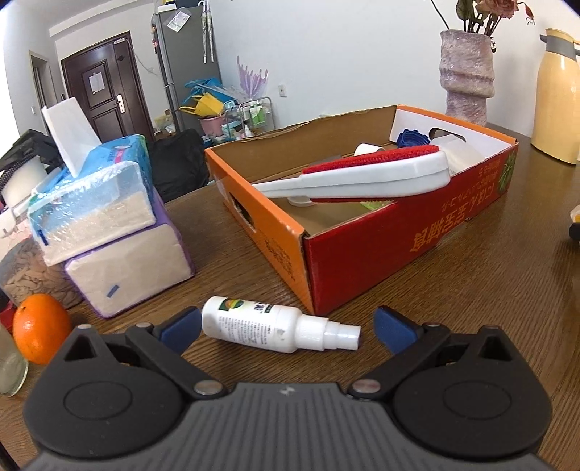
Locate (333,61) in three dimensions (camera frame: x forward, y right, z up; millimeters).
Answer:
(1119, 221, 899)

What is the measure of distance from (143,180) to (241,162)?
17.7cm

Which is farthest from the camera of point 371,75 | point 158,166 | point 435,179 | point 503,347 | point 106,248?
point 158,166

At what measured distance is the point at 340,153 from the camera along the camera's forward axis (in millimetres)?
399

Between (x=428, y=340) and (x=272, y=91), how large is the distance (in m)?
1.981

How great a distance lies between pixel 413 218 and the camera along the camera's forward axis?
170 mm

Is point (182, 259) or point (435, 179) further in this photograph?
point (182, 259)

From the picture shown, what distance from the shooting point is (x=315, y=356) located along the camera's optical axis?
0.521ft

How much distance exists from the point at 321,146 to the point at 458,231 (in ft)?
0.750

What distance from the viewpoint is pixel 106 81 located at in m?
2.906

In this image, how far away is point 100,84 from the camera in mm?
2866

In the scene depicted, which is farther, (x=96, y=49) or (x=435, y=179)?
(x=96, y=49)

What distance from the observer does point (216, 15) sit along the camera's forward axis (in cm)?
185.1

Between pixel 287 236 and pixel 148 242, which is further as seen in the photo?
pixel 148 242

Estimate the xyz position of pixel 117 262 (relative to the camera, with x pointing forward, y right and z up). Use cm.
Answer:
(18.3, -13.4, -1.6)

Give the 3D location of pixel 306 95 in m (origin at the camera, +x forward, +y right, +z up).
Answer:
(1.440, 0.103, 0.869)

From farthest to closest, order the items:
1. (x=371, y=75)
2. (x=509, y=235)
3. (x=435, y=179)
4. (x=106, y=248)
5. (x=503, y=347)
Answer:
(x=371, y=75), (x=509, y=235), (x=106, y=248), (x=435, y=179), (x=503, y=347)

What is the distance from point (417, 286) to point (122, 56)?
4.712 m

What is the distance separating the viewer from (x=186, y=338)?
114mm

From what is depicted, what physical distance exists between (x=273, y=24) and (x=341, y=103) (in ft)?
2.589

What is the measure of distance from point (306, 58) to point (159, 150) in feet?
3.192

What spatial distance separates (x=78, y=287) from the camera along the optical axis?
17.0 cm

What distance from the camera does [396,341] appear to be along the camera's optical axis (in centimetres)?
10.7
